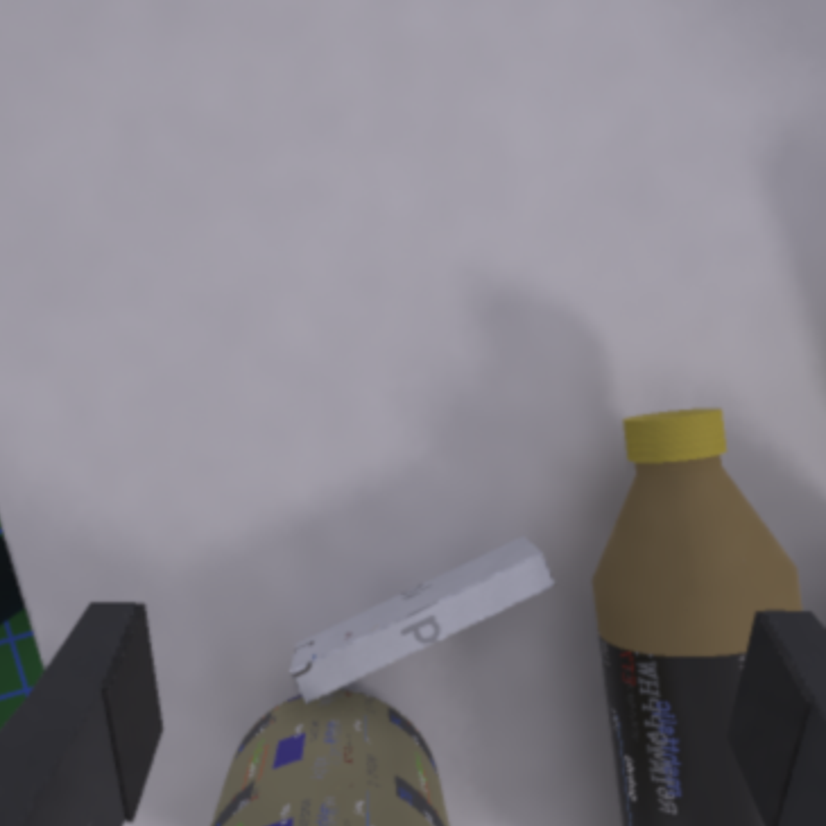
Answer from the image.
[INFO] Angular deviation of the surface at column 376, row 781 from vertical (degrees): 0
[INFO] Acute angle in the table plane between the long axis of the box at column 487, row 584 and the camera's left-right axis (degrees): 25
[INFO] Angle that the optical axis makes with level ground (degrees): 86
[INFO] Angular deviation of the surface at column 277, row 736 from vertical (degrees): 0
